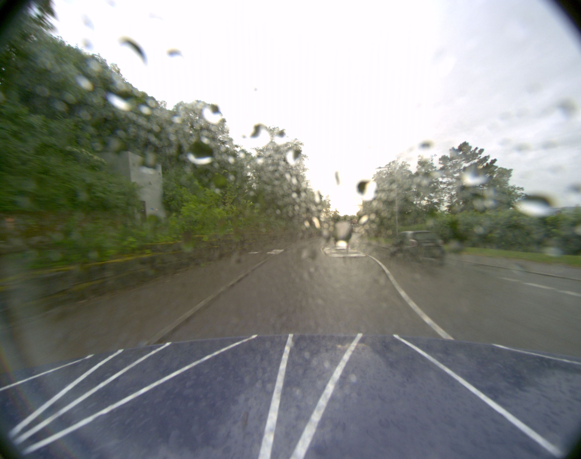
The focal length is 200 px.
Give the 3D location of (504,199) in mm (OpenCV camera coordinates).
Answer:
(40329, -6163, 38633)

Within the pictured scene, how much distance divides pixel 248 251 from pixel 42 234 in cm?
1096

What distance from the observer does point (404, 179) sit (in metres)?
41.7

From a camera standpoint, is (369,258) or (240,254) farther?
(240,254)

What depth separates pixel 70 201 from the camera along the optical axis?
896 cm

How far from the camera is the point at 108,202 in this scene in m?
10.3

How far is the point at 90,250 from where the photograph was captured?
468 centimetres

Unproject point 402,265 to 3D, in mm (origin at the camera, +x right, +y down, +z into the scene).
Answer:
(5225, 1605, 9581)

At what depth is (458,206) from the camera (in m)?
45.5

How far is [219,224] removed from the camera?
13923mm

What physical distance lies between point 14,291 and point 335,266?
371 inches

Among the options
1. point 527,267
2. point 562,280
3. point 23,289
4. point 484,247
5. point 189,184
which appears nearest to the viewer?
point 23,289

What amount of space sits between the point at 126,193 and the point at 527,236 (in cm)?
2551

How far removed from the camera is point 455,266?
861 cm

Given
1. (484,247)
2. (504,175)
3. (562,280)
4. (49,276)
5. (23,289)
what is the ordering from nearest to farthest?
(23,289) < (49,276) < (562,280) < (484,247) < (504,175)

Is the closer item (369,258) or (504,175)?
(369,258)

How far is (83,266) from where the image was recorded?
15.9ft

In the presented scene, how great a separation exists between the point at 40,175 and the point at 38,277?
8788mm

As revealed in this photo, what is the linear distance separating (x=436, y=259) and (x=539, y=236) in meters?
10.6

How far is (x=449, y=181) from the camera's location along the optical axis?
40.8 metres

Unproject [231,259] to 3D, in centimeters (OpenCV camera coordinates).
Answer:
(-367, 173, 1251)

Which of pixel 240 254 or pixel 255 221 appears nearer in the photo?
pixel 240 254

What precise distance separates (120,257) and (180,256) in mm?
2047
